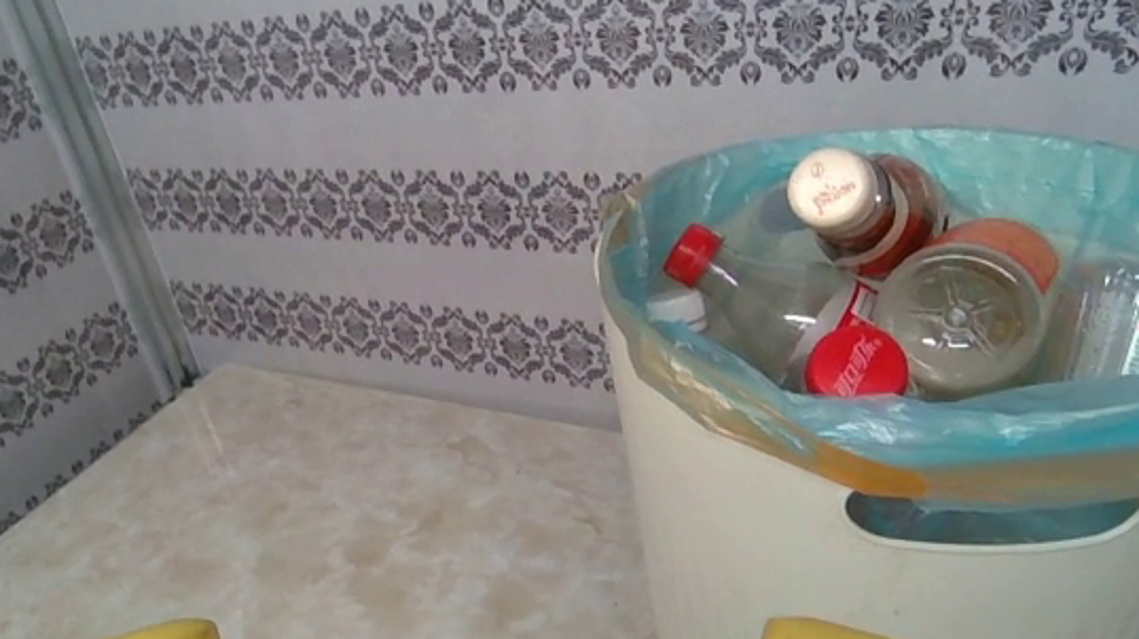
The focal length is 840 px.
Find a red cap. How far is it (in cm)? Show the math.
Position in the image: (699, 246)
Edges: (675, 278), (709, 229)
Span in pixels = sqrt((709 - 675)^2 + (278 - 229)^2) = 60 px
Real span: about 3.0 cm
Depth = focal length * real span / span in pixels = 840 * 3.0 / 60 = 42.0 cm
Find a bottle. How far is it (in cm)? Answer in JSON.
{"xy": [873, 208], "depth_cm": 32.0}
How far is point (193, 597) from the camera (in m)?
0.651
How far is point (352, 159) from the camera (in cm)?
73.7
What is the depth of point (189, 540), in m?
0.710
